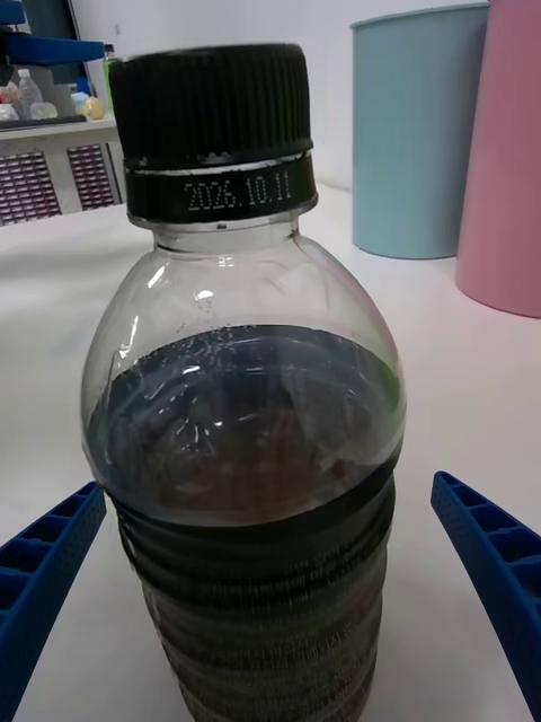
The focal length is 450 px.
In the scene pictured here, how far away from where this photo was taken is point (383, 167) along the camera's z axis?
1.508 ft

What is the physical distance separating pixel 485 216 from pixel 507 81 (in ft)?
0.31

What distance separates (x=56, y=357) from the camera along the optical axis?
0.37m

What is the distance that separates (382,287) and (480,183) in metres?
0.12

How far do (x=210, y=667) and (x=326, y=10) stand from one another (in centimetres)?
86.9

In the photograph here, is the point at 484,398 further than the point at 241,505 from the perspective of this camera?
Yes

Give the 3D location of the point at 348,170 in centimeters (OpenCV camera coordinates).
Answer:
(14.6, -34.0, 77.4)

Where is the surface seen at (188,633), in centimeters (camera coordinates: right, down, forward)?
(-1.7, 6.0, 9.8)

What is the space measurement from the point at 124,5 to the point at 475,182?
6.105ft

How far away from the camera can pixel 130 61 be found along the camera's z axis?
69mm

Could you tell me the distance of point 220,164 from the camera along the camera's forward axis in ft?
0.24

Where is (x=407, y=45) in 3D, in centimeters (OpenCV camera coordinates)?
(12.6, -28.3, 38.8)

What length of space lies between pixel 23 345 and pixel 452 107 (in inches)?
17.58

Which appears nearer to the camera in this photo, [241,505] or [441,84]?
[241,505]

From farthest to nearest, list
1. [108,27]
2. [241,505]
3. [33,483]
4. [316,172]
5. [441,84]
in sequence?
[108,27], [316,172], [441,84], [33,483], [241,505]

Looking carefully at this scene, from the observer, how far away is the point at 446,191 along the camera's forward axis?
17.72 inches

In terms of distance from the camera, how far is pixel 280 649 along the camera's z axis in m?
0.10

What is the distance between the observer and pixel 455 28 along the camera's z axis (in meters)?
0.37

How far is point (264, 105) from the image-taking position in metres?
0.07

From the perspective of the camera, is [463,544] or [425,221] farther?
[425,221]

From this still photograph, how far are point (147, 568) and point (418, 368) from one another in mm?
266

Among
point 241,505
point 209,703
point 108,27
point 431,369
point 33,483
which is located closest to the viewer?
point 241,505

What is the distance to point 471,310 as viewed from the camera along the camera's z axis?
385 mm
